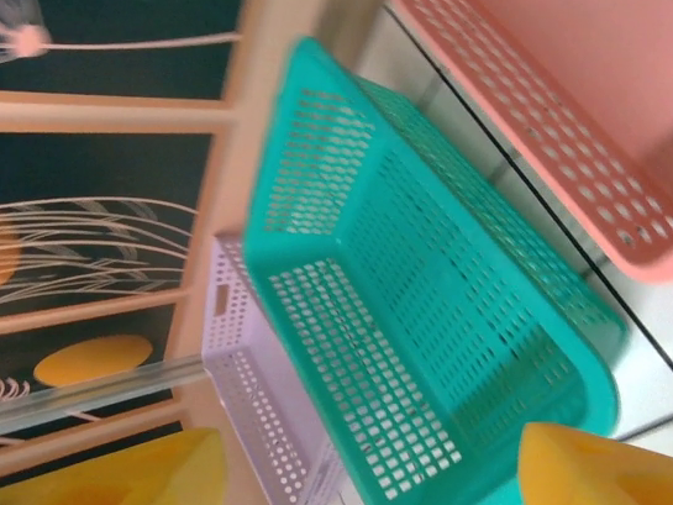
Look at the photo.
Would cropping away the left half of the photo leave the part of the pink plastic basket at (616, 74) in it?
yes

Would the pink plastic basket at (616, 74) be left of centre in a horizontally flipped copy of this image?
yes

